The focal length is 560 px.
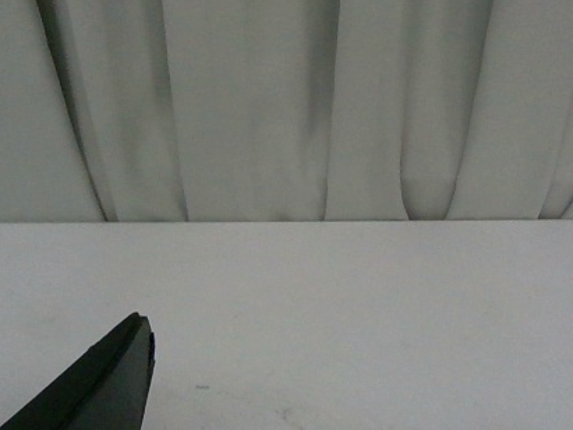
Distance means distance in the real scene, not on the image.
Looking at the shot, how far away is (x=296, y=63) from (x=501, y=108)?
0.18 metres

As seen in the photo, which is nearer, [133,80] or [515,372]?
[515,372]

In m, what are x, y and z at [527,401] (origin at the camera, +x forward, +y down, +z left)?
(0.396, 0.134, -0.173)

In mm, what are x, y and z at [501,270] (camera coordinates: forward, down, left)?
(519, 52, -203)

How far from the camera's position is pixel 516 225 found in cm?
57.9

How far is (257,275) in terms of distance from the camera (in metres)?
0.52

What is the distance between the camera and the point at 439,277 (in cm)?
51.4

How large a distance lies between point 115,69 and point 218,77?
0.301 feet

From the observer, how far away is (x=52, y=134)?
525mm

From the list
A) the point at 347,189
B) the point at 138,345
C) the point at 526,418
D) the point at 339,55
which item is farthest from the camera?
the point at 347,189

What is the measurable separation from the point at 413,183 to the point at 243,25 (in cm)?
23.1

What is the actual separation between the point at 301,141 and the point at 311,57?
0.08m

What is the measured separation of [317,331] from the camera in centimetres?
46.2

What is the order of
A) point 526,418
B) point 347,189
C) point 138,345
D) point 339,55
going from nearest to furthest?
1. point 138,345
2. point 526,418
3. point 339,55
4. point 347,189

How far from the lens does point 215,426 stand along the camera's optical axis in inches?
15.30

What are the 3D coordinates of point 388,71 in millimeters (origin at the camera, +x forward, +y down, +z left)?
(460, -121, -86)

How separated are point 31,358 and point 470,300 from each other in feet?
1.21

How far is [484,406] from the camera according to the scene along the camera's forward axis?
15.49 inches

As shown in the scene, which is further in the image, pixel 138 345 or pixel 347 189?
pixel 347 189

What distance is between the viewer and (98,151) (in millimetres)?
547

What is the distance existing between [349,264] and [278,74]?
0.19 m

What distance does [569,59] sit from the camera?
1.454 feet

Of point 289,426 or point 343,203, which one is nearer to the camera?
point 289,426
